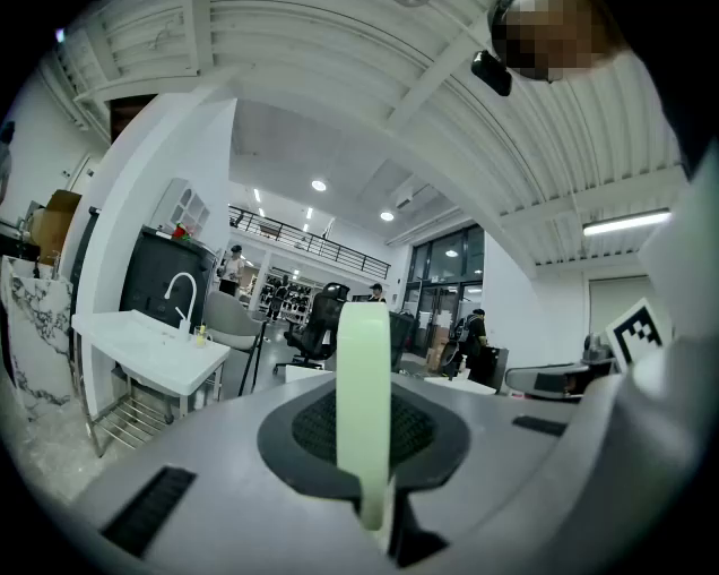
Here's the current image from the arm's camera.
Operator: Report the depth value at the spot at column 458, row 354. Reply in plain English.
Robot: I'd say 2.29 metres.
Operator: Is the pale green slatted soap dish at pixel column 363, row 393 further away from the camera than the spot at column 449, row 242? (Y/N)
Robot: N
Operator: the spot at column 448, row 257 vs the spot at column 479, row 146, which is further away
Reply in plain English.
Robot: The spot at column 448, row 257 is further.
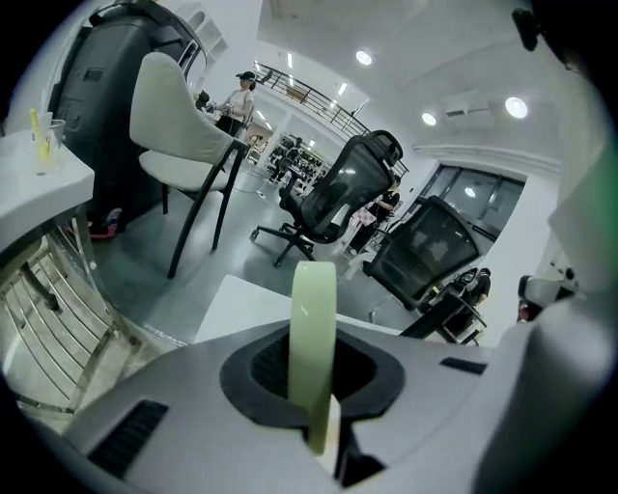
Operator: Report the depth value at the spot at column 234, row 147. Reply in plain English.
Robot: I'd say 0.42 metres.
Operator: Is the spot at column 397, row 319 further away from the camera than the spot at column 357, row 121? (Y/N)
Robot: N
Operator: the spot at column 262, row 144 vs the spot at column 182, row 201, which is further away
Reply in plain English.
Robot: The spot at column 262, row 144 is further.
